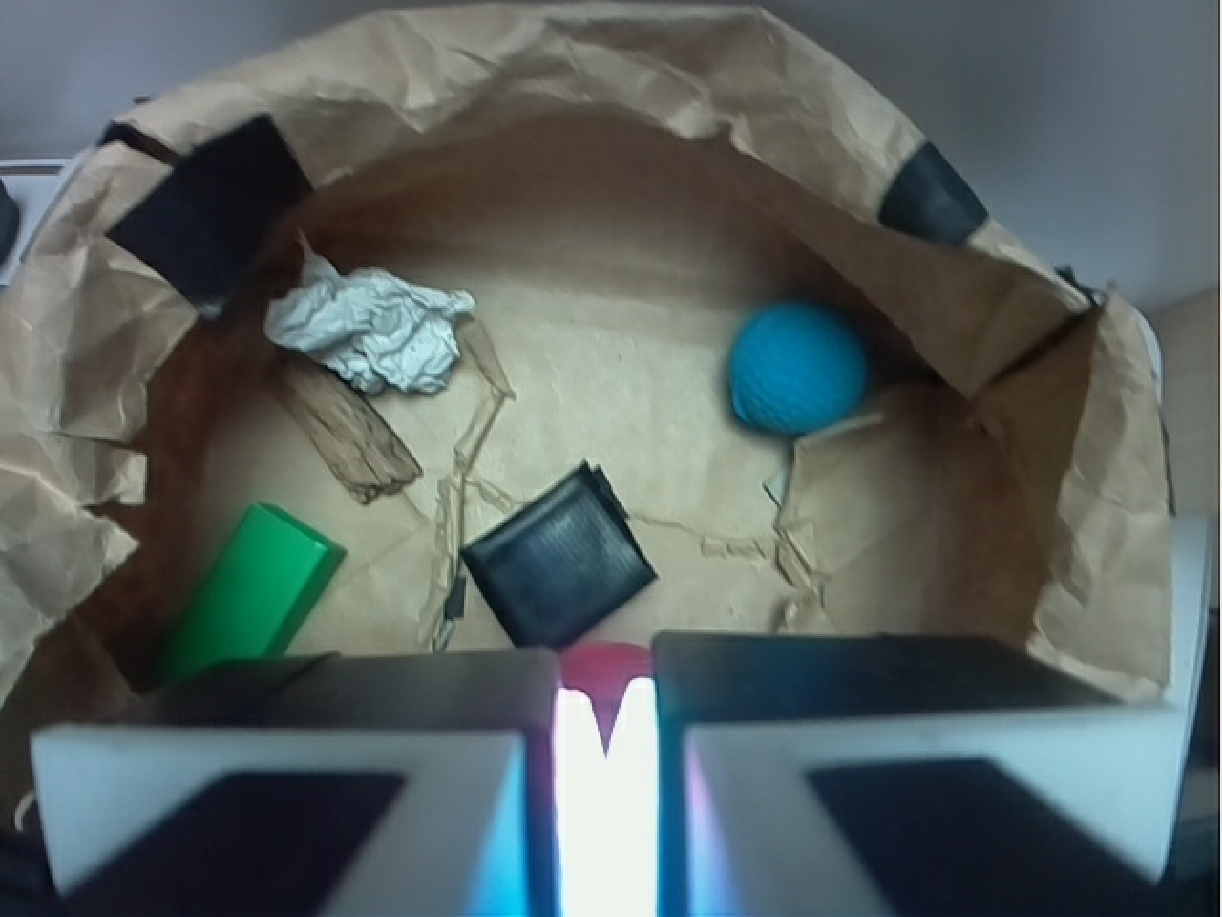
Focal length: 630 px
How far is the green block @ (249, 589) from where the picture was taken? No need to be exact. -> ~18 cm
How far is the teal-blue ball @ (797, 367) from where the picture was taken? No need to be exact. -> ~18 cm
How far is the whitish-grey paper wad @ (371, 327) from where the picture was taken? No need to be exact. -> ~18 cm
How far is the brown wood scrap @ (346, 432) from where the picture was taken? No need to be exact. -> ~19 cm
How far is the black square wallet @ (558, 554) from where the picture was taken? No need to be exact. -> ~18 cm
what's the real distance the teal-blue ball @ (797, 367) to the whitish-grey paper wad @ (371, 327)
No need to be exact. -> ~12 cm
